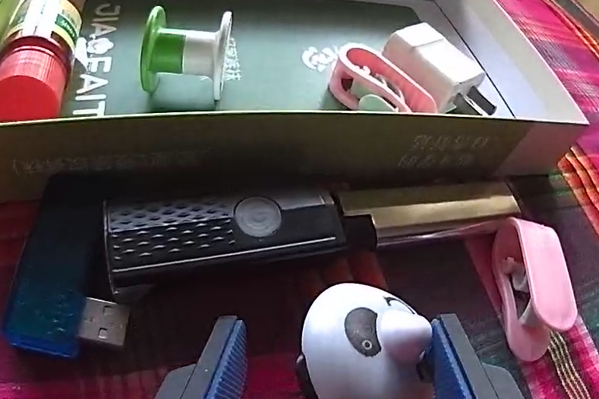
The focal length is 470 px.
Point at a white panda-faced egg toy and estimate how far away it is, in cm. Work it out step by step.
Pixel: (365, 359)
Edges: (300, 360), (421, 361)
Size in the image = √((421 - 300)² + (361 - 360)²) = 121 px
True size ≈ 3.0 cm
Distance = focal length · true size / size in the image = 470 · 3.0 / 121 = 11.7 cm
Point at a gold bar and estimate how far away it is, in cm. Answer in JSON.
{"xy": [435, 206], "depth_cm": 16.2}
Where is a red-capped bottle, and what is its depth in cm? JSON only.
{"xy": [32, 54], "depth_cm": 13.0}
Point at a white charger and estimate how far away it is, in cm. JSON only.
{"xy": [435, 63], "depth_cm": 19.7}
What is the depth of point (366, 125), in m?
0.145
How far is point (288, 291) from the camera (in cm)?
14.0
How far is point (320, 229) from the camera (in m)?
0.130
